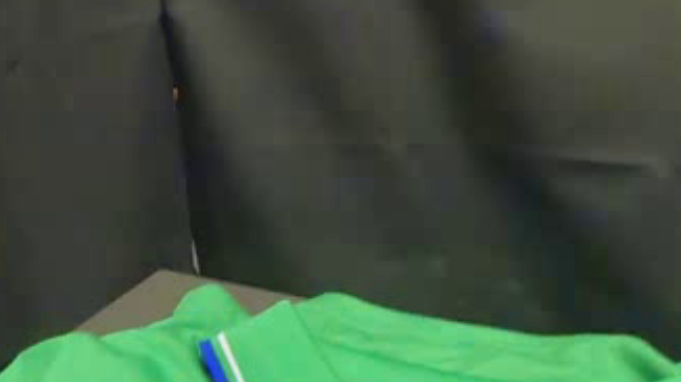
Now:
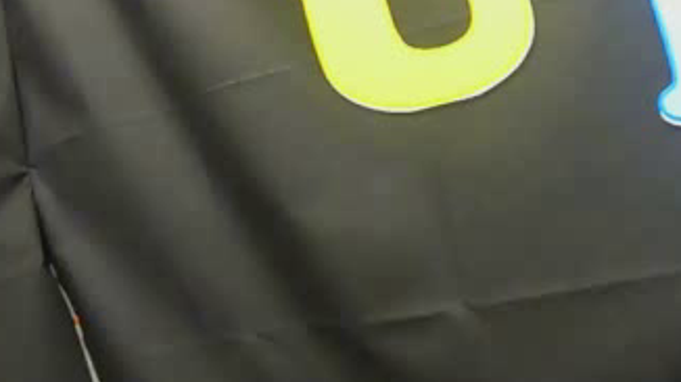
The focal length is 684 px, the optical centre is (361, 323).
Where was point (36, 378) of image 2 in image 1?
[114, 169]
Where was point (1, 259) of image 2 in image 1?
[102, 8]
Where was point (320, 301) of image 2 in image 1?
[495, 129]
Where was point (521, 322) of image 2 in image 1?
out of view
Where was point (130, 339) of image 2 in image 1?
[242, 135]
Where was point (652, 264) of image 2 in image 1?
out of view
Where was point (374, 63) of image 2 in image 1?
out of view
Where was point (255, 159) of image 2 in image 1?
out of view
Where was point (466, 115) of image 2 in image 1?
out of view
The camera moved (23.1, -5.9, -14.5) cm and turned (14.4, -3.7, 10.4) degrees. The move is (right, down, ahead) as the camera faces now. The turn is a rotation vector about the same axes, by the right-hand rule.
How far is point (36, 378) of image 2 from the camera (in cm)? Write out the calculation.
Same point in image 1: (114, 169)
Lens distortion: too large to triangulate
Estimated depth ~ 95.4 cm
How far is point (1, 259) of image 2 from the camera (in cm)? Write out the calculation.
Same point in image 1: (102, 8)
Lens distortion: too large to triangulate
Estimated depth ~ 92.2 cm
